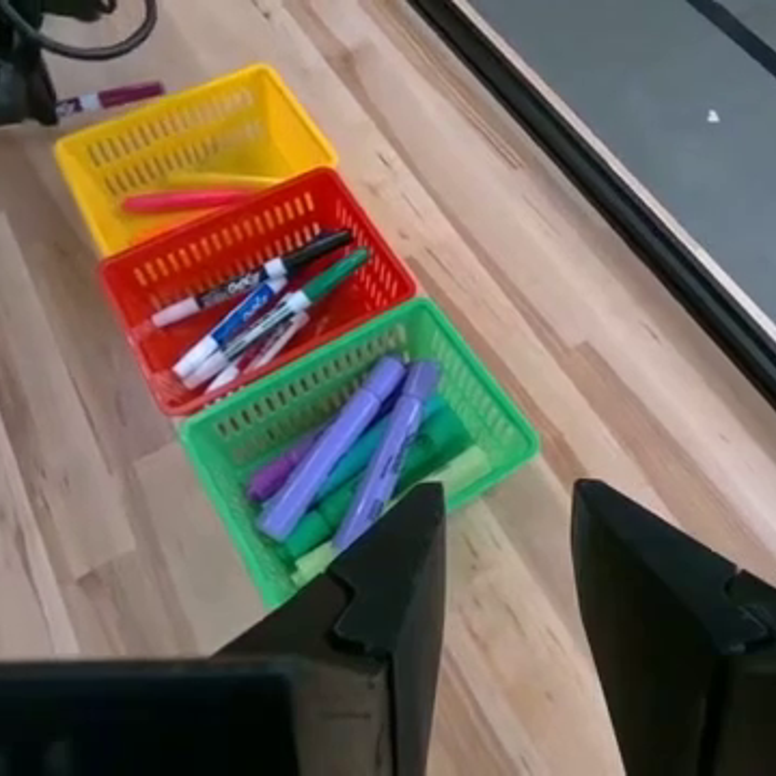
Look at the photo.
Q1. the green basket near x=259, y=419 less than 20 centimeters from the end effector fingertips
A1. no

Q2. What's the remaining forward stroke to the red basket near x=212, y=248?
A2. 33.4 centimeters

Q3. How far up or down in the gripper frame must the TCP shift to be aligned with the purple marker near x=285, y=509?
A3. down by 12.7 centimeters

